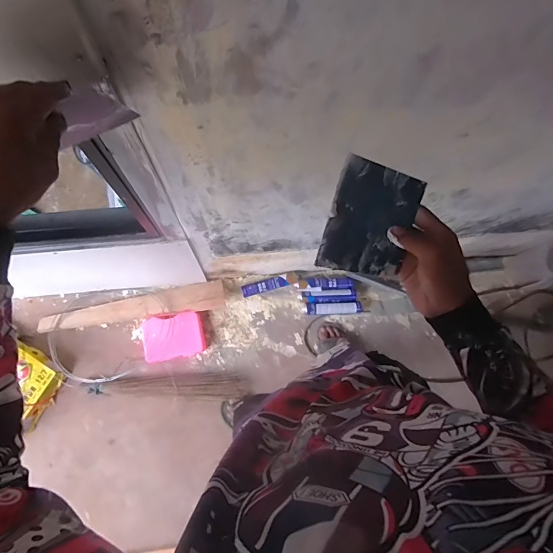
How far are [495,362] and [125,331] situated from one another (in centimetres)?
126.5

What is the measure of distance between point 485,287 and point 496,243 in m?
0.199

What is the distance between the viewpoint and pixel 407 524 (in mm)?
223

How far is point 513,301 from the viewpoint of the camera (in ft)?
5.298

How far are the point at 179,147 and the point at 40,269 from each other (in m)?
1.141

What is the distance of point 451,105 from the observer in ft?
1.728

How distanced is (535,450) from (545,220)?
1204 mm

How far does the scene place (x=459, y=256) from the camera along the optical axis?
1.454 feet

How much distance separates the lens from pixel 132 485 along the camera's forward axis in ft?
4.235

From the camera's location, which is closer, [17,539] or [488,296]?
[17,539]

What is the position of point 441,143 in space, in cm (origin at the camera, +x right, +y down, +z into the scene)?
(26.3, -21.6, 62.4)

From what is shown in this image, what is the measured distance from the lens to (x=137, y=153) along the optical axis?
51.7cm

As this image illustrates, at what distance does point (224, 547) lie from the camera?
0.250m

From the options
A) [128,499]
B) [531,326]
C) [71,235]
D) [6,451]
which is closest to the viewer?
[6,451]

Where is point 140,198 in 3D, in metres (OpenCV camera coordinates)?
(-0.250, -0.142, 0.659)

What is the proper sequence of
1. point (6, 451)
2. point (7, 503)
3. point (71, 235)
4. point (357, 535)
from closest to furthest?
point (357, 535), point (7, 503), point (6, 451), point (71, 235)

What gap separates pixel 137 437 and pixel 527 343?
1568 millimetres

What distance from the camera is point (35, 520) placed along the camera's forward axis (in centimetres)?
23.9

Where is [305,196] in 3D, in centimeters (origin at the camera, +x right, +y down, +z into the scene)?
(5.4, -16.0, 75.5)

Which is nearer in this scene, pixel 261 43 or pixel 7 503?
pixel 7 503

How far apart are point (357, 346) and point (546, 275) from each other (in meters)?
0.778

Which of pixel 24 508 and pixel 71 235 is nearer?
pixel 24 508

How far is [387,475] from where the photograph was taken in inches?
10.96
